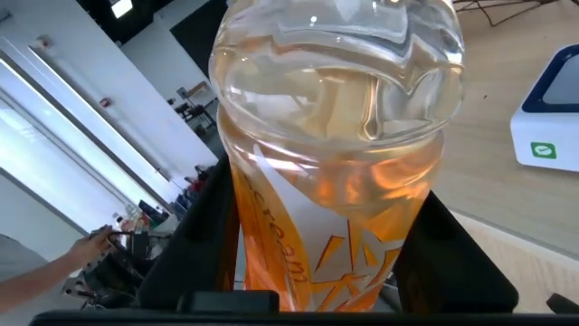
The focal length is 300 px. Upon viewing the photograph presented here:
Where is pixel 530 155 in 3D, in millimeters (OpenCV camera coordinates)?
(225, -8, 273)

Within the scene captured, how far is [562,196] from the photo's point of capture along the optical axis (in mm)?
253

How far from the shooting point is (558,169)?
268mm

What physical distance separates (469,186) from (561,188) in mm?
76

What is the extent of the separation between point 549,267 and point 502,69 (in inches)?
11.87

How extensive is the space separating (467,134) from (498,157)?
6.1 centimetres

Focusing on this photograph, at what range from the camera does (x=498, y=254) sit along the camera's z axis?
11.55 inches

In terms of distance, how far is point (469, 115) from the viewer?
0.395 metres

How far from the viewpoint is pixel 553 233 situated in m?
0.239

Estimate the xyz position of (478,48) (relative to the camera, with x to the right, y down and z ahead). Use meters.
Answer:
(0.327, -0.199, 0.506)

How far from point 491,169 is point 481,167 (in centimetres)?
1.1

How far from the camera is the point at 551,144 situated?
9.89 inches

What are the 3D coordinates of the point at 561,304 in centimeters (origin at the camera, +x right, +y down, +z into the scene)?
(24.4, 12.6, 26.4)

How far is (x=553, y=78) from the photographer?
26.8 cm

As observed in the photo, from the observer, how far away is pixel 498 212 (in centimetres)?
28.0

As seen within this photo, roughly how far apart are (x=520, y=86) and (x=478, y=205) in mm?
189

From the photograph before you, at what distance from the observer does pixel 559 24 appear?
1.371 feet

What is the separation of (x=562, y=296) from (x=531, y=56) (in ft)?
1.033
